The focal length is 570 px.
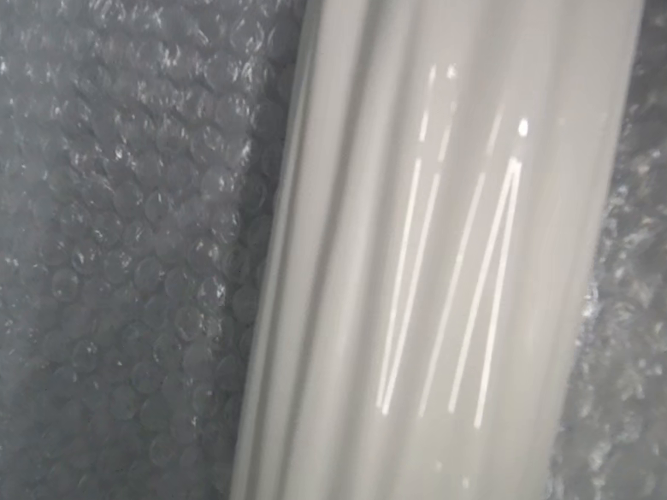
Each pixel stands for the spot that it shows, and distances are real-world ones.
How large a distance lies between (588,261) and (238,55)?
4.12 inches

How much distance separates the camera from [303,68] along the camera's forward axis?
96 mm

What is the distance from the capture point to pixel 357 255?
87 millimetres

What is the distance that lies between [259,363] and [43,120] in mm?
117

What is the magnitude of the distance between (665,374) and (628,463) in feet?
0.070

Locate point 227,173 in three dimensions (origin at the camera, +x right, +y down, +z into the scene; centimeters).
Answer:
(-3.1, -2.0, 15.9)

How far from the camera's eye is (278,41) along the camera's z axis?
155 mm

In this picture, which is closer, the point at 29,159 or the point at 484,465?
the point at 484,465

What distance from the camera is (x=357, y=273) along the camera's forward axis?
8.7 cm

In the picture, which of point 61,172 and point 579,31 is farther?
point 61,172

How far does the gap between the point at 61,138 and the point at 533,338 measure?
14.3cm

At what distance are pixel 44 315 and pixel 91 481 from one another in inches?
2.02

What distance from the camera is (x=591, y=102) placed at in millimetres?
90

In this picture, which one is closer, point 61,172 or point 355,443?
point 355,443

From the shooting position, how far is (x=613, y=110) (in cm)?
9.3

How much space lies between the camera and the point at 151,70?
6.33 inches

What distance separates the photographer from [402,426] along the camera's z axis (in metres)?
0.087

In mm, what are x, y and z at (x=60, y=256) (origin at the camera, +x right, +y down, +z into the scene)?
(-86, 2, 169)

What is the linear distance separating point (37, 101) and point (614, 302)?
0.548ft

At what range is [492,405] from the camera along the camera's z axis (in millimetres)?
88

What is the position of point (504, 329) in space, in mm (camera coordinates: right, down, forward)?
(24, 11, 88)
